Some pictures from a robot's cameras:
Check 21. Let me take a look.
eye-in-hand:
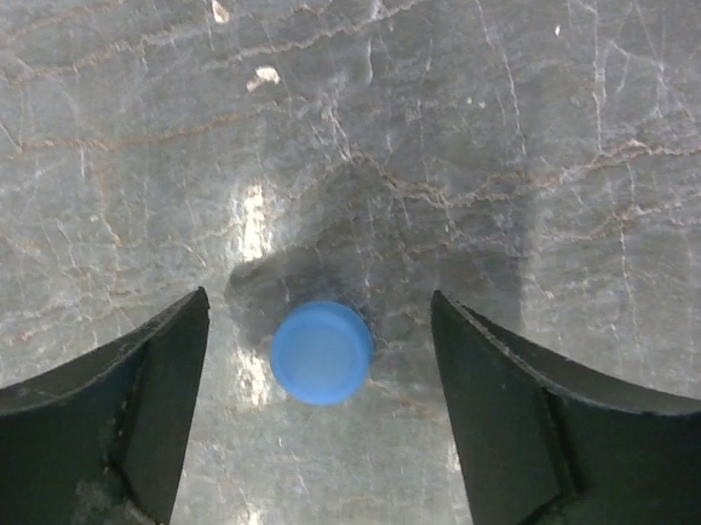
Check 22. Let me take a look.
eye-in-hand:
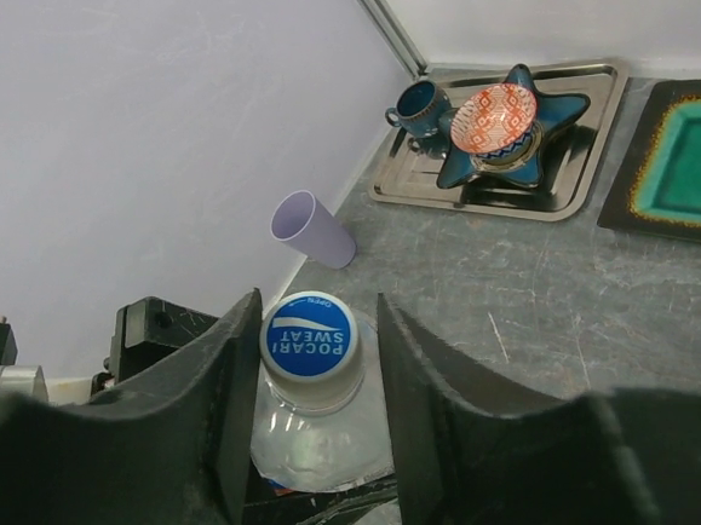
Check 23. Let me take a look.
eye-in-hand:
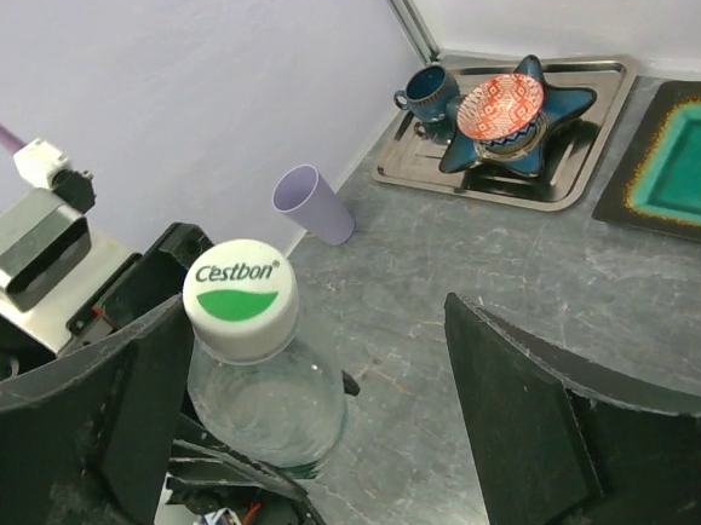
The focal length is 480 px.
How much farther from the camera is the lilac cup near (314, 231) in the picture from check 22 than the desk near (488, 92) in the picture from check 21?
54.9 cm
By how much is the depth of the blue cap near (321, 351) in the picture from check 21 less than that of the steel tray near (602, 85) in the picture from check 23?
49.3 cm
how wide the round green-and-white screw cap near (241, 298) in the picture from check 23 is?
3.1 cm
